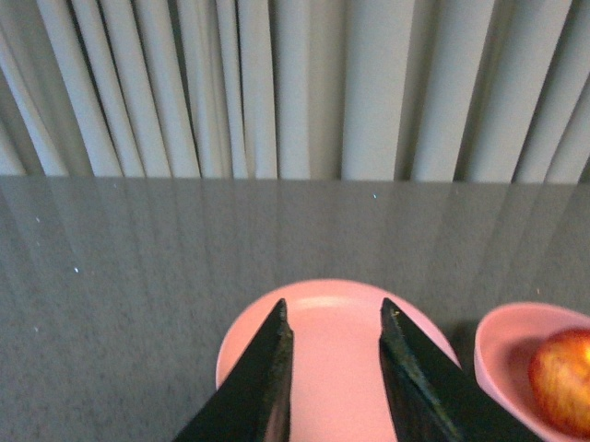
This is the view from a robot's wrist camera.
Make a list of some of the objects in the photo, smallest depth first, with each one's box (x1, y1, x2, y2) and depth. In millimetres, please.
red apple: [528, 329, 590, 437], 252 mm
pink bowl: [474, 302, 590, 442], 312 mm

